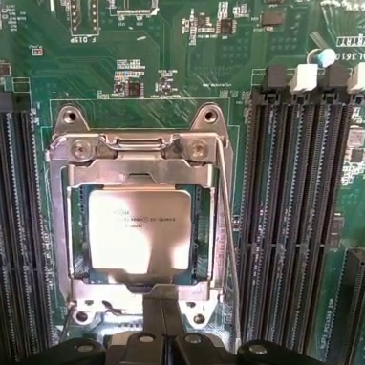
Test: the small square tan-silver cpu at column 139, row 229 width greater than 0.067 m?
No.

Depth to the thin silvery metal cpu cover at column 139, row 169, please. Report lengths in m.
0.15 m.

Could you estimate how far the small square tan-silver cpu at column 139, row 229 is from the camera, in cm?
16 cm.

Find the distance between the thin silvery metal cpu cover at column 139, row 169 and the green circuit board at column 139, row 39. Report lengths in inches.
2 in.

